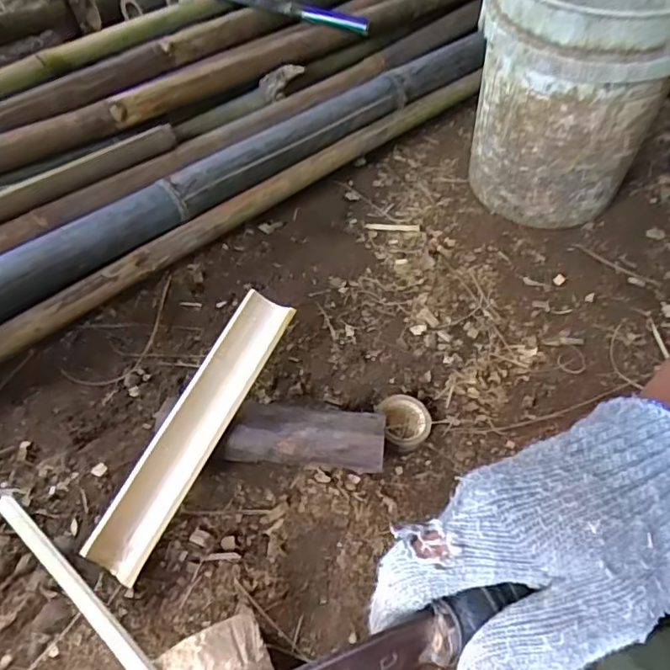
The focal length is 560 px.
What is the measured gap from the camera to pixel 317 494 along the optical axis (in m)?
0.67

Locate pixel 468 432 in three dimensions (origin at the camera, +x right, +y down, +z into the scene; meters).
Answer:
(0.175, 0.127, 0.732)

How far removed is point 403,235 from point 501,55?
0.998ft

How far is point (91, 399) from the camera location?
0.74 meters

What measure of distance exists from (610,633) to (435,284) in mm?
721

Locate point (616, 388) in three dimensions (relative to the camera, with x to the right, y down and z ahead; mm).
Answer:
(391, 74, 777)

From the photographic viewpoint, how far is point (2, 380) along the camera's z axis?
0.75 meters

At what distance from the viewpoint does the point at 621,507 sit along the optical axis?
0.21 m

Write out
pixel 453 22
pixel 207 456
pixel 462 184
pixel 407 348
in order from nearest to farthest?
pixel 207 456
pixel 407 348
pixel 462 184
pixel 453 22

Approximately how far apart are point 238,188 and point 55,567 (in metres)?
0.59

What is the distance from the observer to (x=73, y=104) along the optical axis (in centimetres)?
87.2

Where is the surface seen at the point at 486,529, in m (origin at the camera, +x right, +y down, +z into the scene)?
(0.057, 0.073, 0.211)

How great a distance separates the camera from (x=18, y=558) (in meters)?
0.61

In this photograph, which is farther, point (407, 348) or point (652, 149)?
point (652, 149)

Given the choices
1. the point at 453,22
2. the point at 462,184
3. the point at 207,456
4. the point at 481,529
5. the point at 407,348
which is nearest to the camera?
the point at 481,529

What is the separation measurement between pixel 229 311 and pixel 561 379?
492 millimetres

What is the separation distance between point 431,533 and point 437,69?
42.19 inches

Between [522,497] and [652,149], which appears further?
[652,149]

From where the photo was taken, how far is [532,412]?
751mm

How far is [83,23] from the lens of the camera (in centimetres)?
123.7

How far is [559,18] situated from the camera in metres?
0.72

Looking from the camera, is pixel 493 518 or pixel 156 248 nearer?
pixel 493 518

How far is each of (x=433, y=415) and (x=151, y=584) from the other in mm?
399
